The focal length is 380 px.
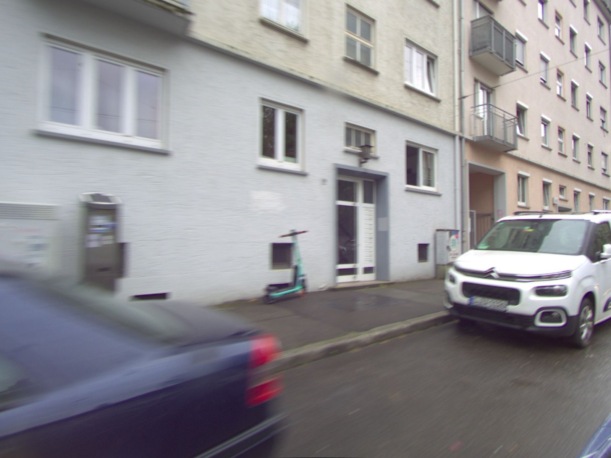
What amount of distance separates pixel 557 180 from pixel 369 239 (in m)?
12.6

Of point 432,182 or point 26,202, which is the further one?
point 432,182

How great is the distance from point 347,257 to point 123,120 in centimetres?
673

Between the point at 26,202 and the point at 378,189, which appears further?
the point at 378,189

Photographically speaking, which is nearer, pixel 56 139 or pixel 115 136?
pixel 56 139

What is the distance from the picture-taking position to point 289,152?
27.7 feet

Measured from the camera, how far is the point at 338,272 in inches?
400

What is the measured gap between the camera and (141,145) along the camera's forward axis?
592cm

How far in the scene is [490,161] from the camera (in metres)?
13.0

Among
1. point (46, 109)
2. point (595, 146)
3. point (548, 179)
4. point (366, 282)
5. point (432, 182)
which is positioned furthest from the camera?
point (595, 146)

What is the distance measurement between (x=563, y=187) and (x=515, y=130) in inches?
242

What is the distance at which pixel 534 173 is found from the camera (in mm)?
15304

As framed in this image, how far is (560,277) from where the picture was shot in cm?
454

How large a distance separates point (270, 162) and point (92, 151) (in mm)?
3042

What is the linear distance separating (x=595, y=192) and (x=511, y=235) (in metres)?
18.7

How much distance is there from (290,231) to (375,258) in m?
3.08

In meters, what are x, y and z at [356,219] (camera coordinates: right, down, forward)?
(1.21, -0.22, 8.79)

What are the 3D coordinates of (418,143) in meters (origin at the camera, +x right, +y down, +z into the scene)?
(3.17, -2.31, 10.46)

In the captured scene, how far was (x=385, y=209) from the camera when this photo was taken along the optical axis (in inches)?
370

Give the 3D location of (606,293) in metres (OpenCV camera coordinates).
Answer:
(4.18, 0.86, 5.10)

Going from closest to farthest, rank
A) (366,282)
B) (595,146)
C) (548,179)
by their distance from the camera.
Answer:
1. (366,282)
2. (548,179)
3. (595,146)

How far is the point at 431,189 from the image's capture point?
1063cm

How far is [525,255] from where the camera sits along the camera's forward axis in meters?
5.02
